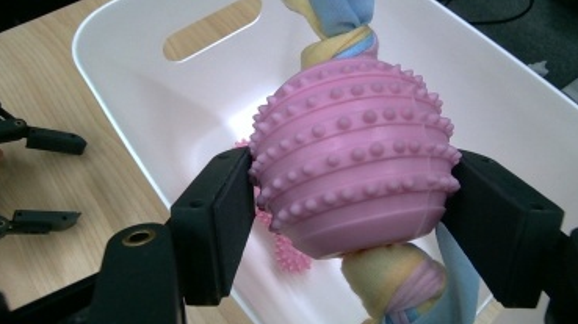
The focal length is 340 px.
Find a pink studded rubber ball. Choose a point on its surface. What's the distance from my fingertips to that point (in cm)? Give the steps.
Where the fingertips would meet: at (349, 180), depth ≈ 11.2 cm
Pink studded rubber ball: at (356, 157), depth ≈ 7.6 cm
Forward = object depth - fingertip depth = 7.6 - 11.2 = -3.6 cm
Right of the fingertips ≈ -0.1 cm
Down from the fingertips ≈ -0.7 cm
Distance = sqrt(forward^2 + right^2 + down^2) = sqrt((-3.6)^2 + (-0.1)^2 + (-0.7)^2) = 3.7 cm
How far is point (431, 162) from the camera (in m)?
0.083
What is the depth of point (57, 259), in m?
0.268
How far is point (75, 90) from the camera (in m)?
0.339
